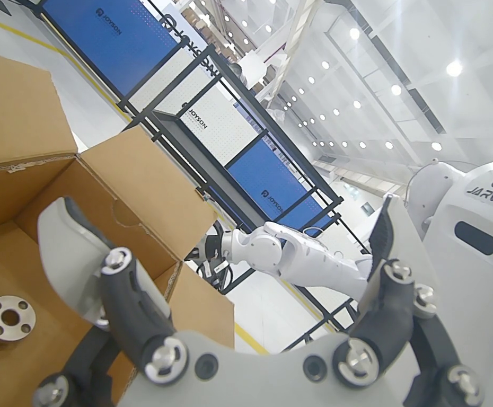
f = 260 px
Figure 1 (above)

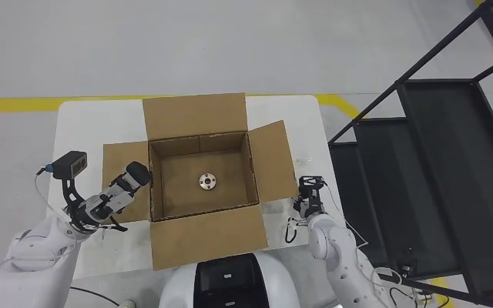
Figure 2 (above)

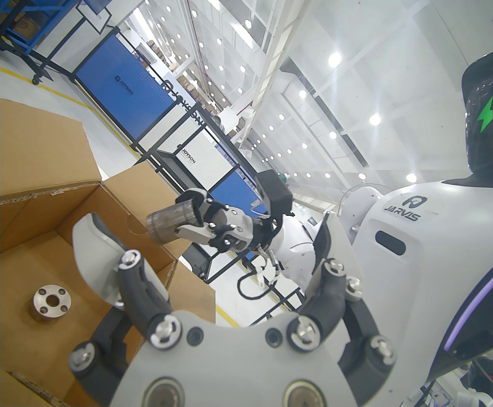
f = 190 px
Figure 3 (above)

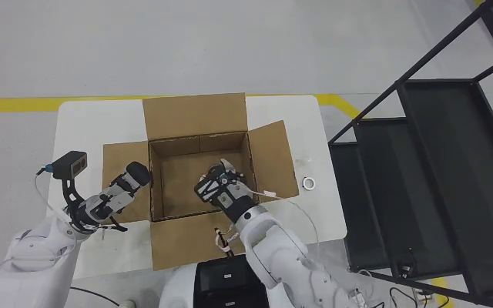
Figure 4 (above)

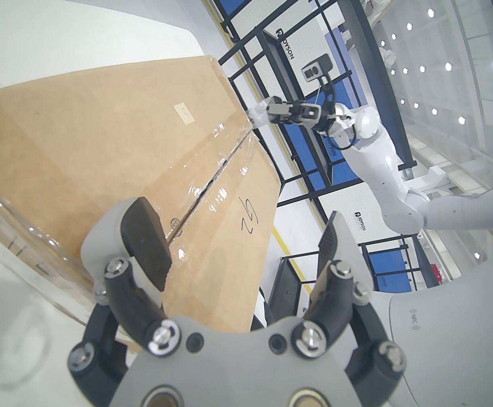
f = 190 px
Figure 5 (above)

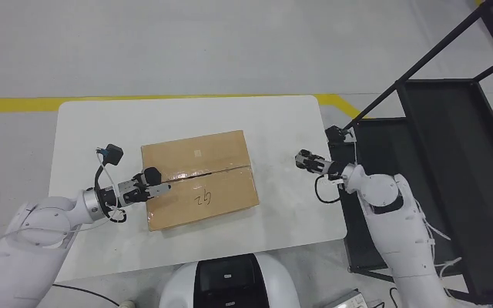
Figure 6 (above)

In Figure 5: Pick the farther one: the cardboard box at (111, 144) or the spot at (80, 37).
the spot at (80, 37)
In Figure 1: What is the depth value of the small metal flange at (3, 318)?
approximately 1.0 ft
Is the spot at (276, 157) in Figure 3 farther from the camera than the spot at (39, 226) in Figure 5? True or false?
true
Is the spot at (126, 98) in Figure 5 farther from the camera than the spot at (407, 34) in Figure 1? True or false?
false
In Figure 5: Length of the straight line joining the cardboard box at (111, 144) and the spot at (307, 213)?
approximately 10.0 ft
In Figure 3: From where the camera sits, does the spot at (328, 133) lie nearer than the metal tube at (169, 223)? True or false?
false
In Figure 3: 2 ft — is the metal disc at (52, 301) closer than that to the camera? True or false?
true
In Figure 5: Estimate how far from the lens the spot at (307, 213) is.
approximately 9.8 ft
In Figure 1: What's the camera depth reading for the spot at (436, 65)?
approximately 14.2 ft
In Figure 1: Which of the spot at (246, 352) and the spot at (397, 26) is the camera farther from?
the spot at (397, 26)
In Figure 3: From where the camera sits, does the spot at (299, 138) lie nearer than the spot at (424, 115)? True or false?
false
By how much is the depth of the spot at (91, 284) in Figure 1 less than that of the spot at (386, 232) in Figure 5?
9.9 ft
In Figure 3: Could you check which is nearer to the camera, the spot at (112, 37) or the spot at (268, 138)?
the spot at (112, 37)
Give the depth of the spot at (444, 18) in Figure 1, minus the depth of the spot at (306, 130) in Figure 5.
9.0 ft
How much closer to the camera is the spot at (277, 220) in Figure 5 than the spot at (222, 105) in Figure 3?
13.7 ft
